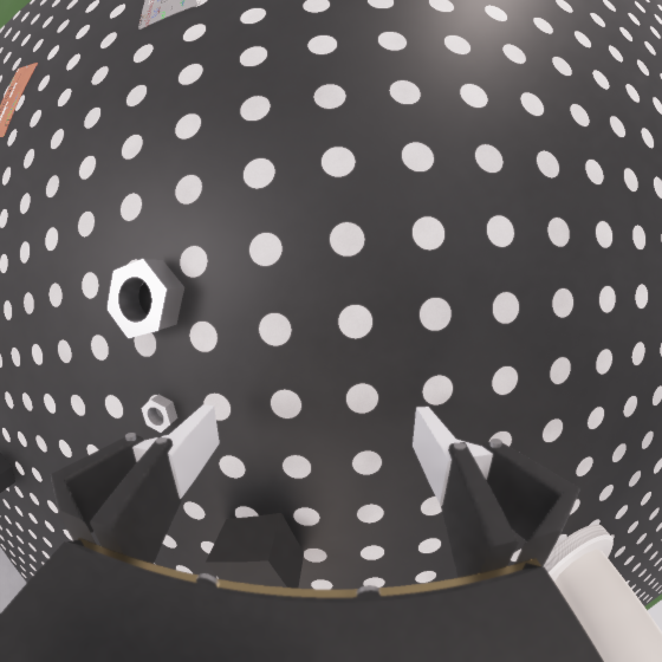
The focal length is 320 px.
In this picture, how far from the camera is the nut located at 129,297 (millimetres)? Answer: about 157 mm
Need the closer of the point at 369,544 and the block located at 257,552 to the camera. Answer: the block located at 257,552
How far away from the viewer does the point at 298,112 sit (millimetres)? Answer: about 144 mm
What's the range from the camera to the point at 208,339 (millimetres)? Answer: about 168 mm
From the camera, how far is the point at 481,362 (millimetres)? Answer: about 163 mm
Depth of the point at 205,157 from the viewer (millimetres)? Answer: about 151 mm
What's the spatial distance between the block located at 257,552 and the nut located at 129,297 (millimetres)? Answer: about 167 mm
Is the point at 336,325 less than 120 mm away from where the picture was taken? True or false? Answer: false
